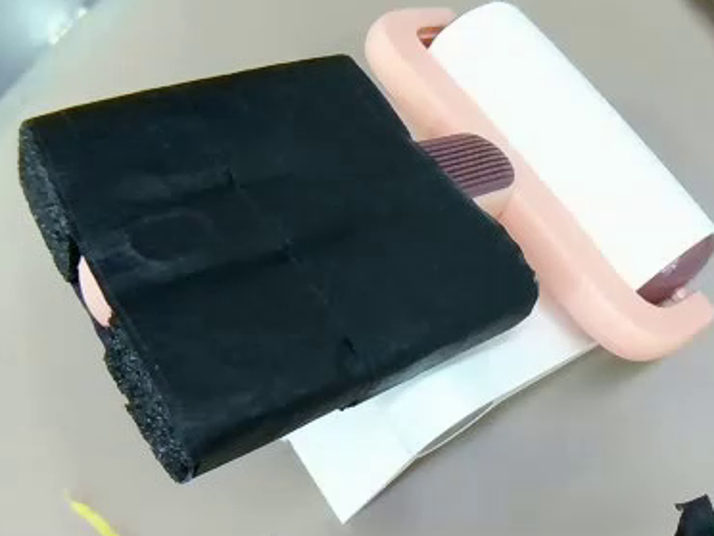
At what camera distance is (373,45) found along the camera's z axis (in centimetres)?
20.7

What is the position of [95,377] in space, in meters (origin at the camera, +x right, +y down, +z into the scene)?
(-0.112, 0.045, 0.280)

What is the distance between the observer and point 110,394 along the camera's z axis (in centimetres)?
27.6

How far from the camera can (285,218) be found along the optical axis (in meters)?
0.136

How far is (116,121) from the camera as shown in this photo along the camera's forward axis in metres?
0.139

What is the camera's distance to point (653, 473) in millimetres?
214

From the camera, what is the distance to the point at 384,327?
128 millimetres

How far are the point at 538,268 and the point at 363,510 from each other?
0.113m

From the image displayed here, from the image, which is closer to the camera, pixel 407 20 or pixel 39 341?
pixel 407 20

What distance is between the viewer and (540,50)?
0.661 ft

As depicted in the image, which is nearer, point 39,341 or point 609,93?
point 609,93

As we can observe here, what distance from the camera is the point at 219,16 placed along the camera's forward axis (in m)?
0.306

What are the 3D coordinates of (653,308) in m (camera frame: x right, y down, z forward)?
(0.078, 0.010, 0.173)

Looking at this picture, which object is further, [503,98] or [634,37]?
[634,37]

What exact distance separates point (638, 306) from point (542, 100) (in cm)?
6.6

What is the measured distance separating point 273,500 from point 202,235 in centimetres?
15.0

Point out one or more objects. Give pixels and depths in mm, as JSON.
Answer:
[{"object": "lint roller", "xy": [561, 152], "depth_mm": 189}, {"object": "white sheet", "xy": [438, 412], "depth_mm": 159}]

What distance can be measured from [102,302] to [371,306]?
4.9 centimetres
